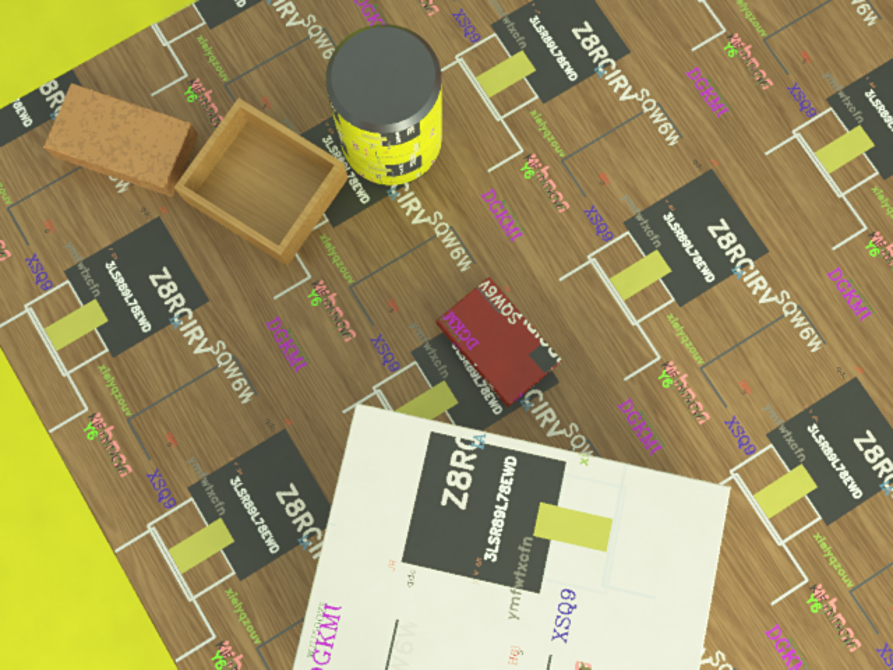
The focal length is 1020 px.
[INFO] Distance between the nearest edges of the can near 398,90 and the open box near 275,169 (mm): 7
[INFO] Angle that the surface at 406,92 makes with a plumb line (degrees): 90
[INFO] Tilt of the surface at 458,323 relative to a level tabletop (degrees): 0
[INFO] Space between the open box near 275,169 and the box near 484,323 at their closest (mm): 114
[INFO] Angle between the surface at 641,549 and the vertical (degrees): 90
